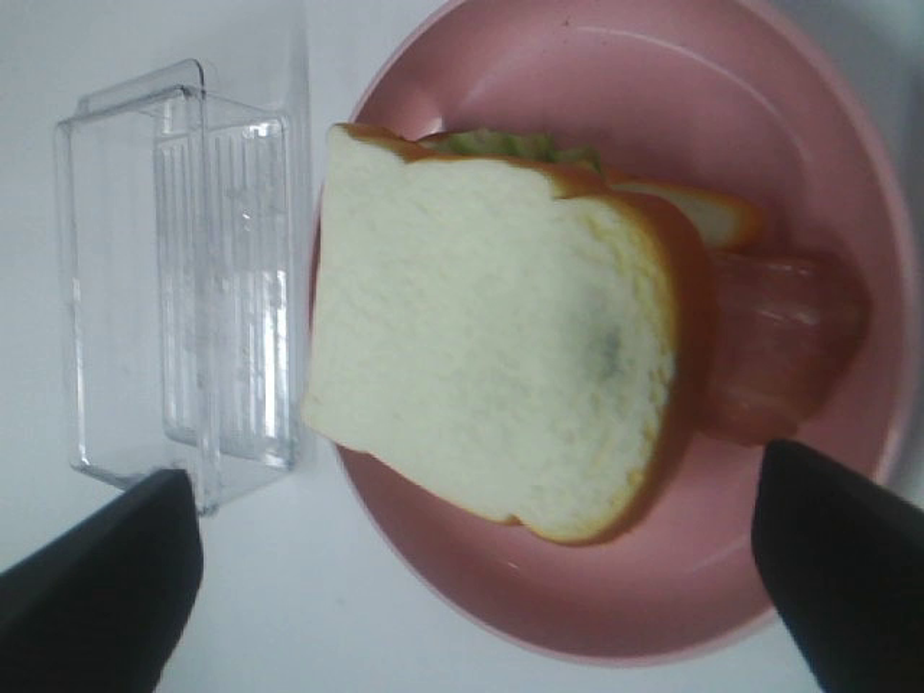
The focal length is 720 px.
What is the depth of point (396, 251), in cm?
21.3
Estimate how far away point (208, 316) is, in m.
0.382
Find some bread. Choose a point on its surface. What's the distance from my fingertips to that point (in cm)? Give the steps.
Where the fingertips would meet: pixel (463, 508), depth ~ 12.0 cm
Bread: pixel (514, 316), depth ~ 19.0 cm
Ahead = object depth - fingertip depth = 19.0 - 12.0 = 7.0 cm
Right of the fingertips ~ 1.4 cm
Down from the fingertips ~ -3.2 cm
Total distance = sqrt(ahead**2 + right**2 + down**2) = sqrt(7.0**2 + 1.4**2 + (-3.2)**2) = 7.8 cm
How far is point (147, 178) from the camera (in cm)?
41.1
